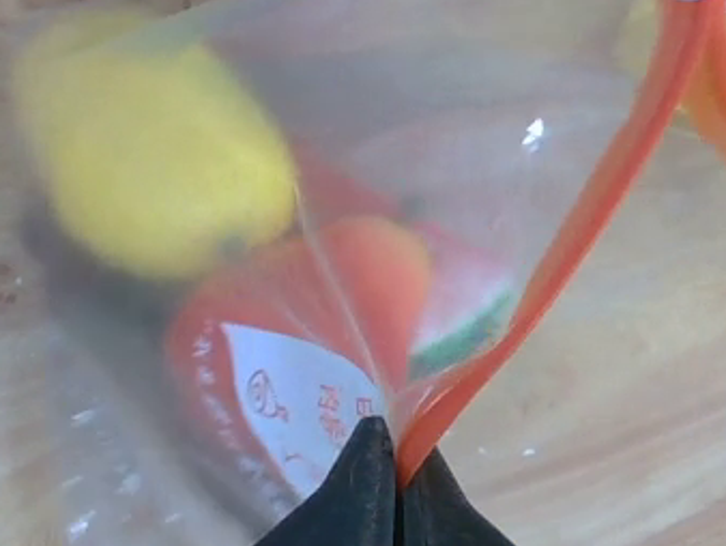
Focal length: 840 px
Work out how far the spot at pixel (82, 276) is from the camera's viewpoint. about 33.6 cm
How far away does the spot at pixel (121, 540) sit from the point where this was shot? about 33.7 cm
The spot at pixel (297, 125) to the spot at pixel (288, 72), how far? about 2.3 cm
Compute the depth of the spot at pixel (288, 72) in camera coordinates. about 36.5 cm
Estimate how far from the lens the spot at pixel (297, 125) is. about 36.2 cm
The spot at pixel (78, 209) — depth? about 33.5 cm
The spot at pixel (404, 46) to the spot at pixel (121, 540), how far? about 24.3 cm
